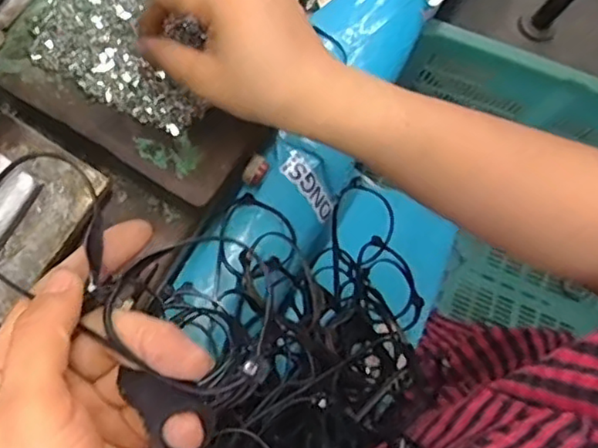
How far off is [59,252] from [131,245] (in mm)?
38

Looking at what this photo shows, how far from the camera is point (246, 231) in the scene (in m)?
0.47

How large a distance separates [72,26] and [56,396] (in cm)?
30.6

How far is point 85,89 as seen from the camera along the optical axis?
41.7cm

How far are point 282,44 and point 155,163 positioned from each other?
0.12 metres

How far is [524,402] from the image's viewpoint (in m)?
0.34

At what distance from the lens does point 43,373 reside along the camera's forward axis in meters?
0.20

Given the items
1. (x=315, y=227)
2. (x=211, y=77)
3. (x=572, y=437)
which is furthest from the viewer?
(x=315, y=227)

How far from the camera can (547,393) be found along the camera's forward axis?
331mm

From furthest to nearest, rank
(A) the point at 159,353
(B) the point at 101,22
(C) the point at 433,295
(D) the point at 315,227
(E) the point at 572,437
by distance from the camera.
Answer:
(C) the point at 433,295 → (D) the point at 315,227 → (B) the point at 101,22 → (E) the point at 572,437 → (A) the point at 159,353

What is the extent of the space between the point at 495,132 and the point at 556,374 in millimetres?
134

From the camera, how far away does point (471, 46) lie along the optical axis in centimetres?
127.1

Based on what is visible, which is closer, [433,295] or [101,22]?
[101,22]

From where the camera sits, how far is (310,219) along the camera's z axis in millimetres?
496

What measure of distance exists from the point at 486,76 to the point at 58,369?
128.7cm

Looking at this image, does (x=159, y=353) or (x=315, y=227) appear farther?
(x=315, y=227)

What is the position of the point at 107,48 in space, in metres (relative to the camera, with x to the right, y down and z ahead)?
(-0.138, -0.126, 0.419)

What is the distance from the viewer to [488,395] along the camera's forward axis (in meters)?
0.36

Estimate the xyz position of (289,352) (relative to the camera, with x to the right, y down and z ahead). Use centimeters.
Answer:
(-1.0, 8.0, 41.7)

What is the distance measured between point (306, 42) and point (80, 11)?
18.1 centimetres

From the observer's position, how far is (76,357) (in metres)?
0.23

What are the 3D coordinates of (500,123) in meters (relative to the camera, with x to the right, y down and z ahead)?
(0.116, -0.062, 0.395)
